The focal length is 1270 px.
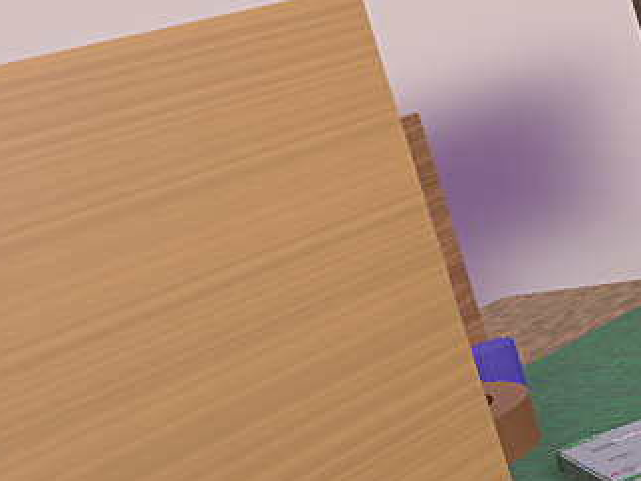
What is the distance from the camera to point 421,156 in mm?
2428

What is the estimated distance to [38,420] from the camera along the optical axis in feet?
0.95

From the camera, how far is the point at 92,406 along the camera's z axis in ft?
0.98

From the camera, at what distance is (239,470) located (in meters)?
0.33

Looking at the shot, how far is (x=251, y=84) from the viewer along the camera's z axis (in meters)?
0.35

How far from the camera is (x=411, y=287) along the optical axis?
377 millimetres

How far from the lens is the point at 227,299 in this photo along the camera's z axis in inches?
13.01
